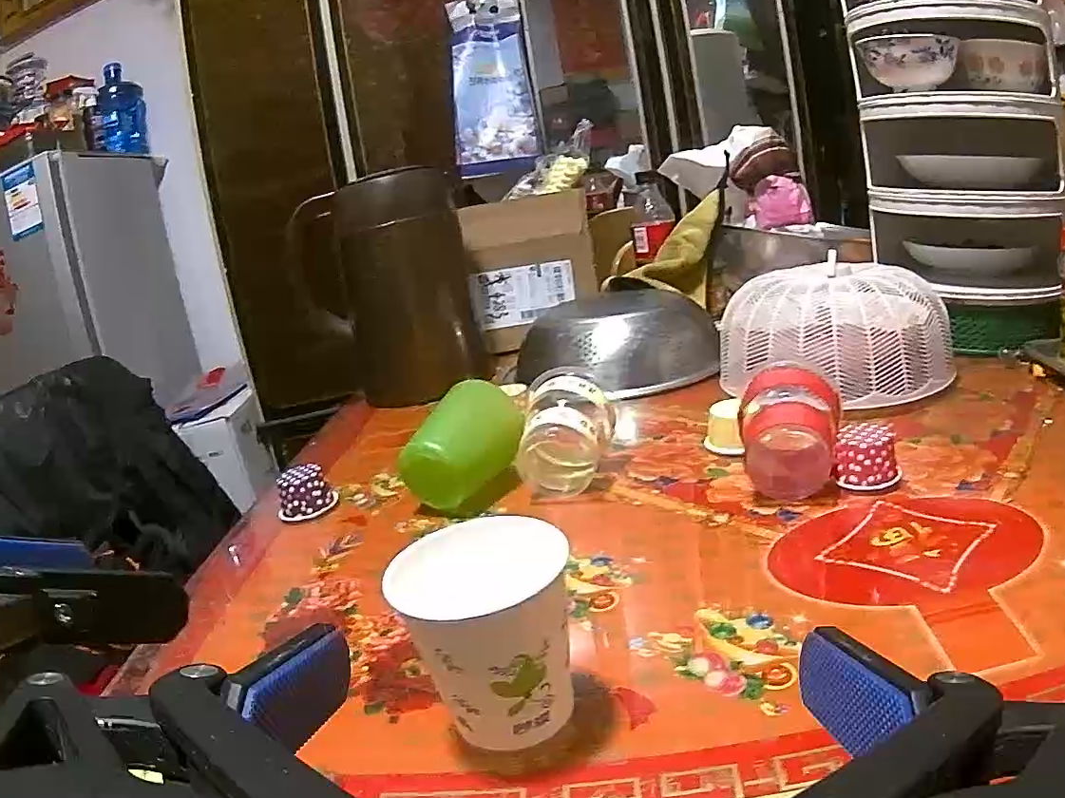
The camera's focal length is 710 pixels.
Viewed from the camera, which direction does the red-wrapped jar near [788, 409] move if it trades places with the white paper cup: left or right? Left.
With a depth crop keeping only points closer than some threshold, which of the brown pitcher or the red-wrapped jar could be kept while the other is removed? The red-wrapped jar.
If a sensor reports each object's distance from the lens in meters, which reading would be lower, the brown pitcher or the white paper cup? The white paper cup.
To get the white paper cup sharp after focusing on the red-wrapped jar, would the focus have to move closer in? Yes.
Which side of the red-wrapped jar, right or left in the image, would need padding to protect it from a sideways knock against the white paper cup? Left.
